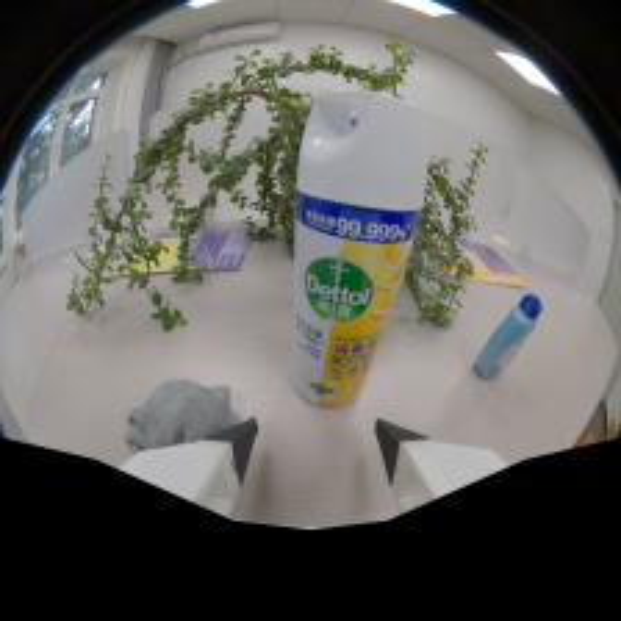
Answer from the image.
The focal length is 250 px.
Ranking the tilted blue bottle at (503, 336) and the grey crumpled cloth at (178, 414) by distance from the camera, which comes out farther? the tilted blue bottle
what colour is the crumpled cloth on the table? grey
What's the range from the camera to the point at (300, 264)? 12.2 centimeters
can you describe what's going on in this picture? a gripper is reaching over a pale table in a bright room with windows on the left. a big spray can stands in the middle with trailing greenery behind it, a bunched-up cloth on the left and a little bottle on the right. some flat purple and yellow items lie further back.
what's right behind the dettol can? a leafy green plant
